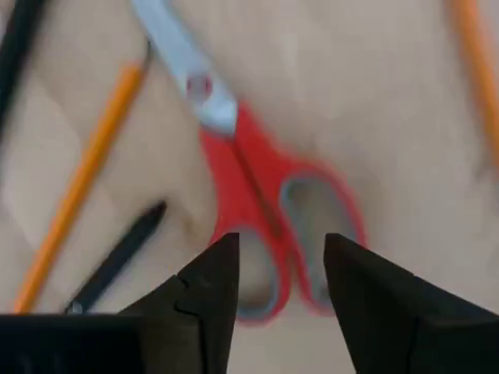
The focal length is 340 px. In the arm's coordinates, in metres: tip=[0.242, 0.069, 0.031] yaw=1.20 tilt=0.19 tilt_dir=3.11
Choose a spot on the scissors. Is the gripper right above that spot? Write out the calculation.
Scissors: at (263, 212)
Spot straight below the gripper: (279, 215)
Error right in the picture ≈ -0.007 m
Error up in the picture ≈ 0.001 m
Picture right, in the arm's axes = (cos(yaw), sin(yaw)) = (cos(1.20), sin(1.20)) = (0.362, 0.932)
Picture up, in the arm's axes = (-sin(yaw), cos(yaw)) = (-0.932, 0.362)
Move = error right × picture right + error up × picture up = -0.007 × (0.362, 0.932) + 0.001 × (-0.932, 0.362) = (-0.003, -0.006) m
Target = tip + move = (0.242, 0.069) + (-0.003, -0.006) = (0.239, 0.063) m
Distance to move = √((-0.003)² + (-0.006)²) = 0.007 m
Lined up (within 0.02 m)? 0.007 < 0.02, so yes
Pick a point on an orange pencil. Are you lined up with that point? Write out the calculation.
Orange pencil: at (82, 181)
Spot straight below the gripper: (279, 215)
Error right in the picture ≈ -0.088 m
Error up in the picture ≈ 0.013 m
Picture right, in the arm's axes = (cos(yaw), sin(yaw)) = (cos(1.20), sin(1.20)) = (0.362, 0.932)
Picture up, in the arm's axes = (-sin(yaw), cos(yaw)) = (-0.932, 0.362)
Move = error right × picture right + error up × picture up = -0.088 × (0.362, 0.932) + 0.013 × (-0.932, 0.362) = (-0.044, -0.077) m
Target = tip + move = (0.242, 0.069) + (-0.044, -0.077) = (0.198, -0.008) m
Distance to move = √((-0.044)² + (-0.077)²) = 0.089 m
Lined up (within 0.02 m)? 0.089 ≥ 0.02, so no
